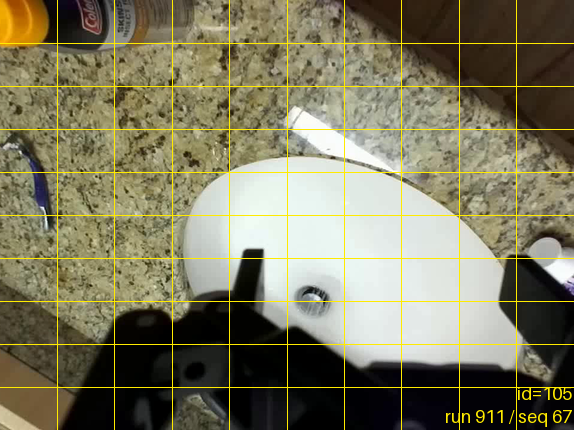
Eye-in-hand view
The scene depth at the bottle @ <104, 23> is 30.9 cm.
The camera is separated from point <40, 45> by 28.0 cm.
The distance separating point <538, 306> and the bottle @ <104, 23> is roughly 31.3 cm.
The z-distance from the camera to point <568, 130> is 119.2 cm.
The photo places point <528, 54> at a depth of 113.8 cm.
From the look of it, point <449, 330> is 48.0 cm from the camera.
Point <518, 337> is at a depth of 46.0 cm.
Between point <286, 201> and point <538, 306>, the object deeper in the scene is point <286, 201>.
